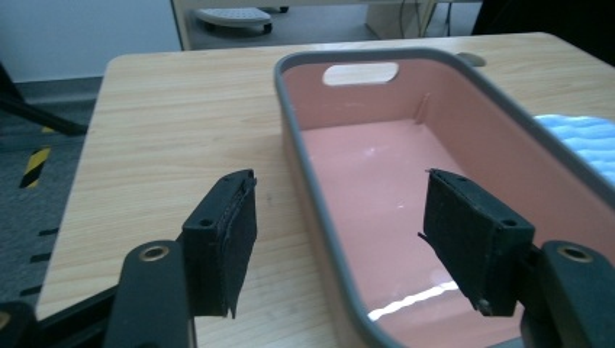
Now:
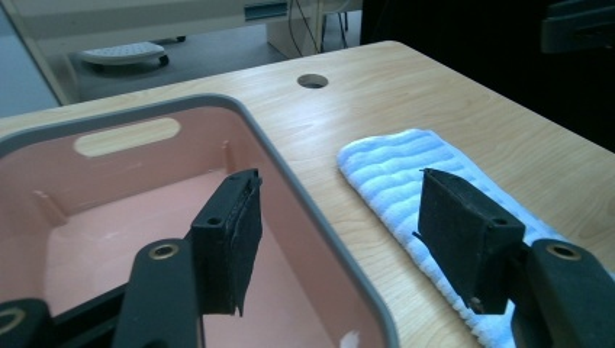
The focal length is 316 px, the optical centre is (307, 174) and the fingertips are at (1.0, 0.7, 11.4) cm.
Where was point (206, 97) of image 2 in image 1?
[430, 51]
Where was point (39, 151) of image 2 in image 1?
[304, 72]
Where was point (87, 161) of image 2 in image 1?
[325, 89]
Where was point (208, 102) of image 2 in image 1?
[429, 55]
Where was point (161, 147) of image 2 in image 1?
[377, 88]
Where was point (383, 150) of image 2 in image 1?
[565, 128]
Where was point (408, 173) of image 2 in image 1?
[592, 153]
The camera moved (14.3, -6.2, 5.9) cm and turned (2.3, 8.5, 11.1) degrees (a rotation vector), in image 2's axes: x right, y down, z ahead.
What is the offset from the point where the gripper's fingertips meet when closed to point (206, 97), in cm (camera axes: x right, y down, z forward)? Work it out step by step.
Match in image 1: (430, 51)
Lens distortion: small
Without the rotation = (430, 51) rotated by (-2.3, -8.5, -11.1) degrees = (355, 54)
Disparity in x = 355 − 206 = 149 px
Pixels from centre = 355 − 307 = 48 px
Depth = (focal length × move right − pixels from centre × move ahead) / disparity = (316 × 14.3 − 48 × 5.9) / 149 = (4518.8 − 283.2) / 149 = 4235.6 / 149 = 28.4 cm
Right of the camera = (x − centre x) × depth / focal length = (206 − 307) × 28.4 / 316 = -9.1 cm
Down from the camera = (y − centre y) × depth / focal length = (97 − 174) × 28.4 / 316 = -6.9 cm
Offset = (right, down, depth) − fingertips = (-9.1, -6.9, 28.4) − (1.0, 0.7, 11.4) = (-10.1, -7.6, 17.0) cm
Is that point where the fingertips would close? no
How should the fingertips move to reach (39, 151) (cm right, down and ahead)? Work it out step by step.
Match in image 1: (304, 72)
Lens distortion: small
Without the rotation = (304, 72) rotated by (-2.3, -8.5, -11.1) degrees = (239, 91)
Disparity in x = 239 − 39 = 200 px
Pixels from centre = 239 − 307 = -68 px
Depth = (focal length × move right − pixels from centre × move ahead) / disparity = (316 × 14.3 − (-68) × 5.9) / 200 = (4518.8 − (-401.2)) / 200 = 4920 / 200 = 24.6 cm
Right of the camera ≈ -21.1 cm
Down from the camera ≈ -1.8 cm
Offset = (right, down, depth) − fingertips = (-21.1, -1.8, 24.6) − (1.0, 0.7, 11.4) = (-22.1, -2.5, 13.2) cm
Is that point where the fingertips would close? no
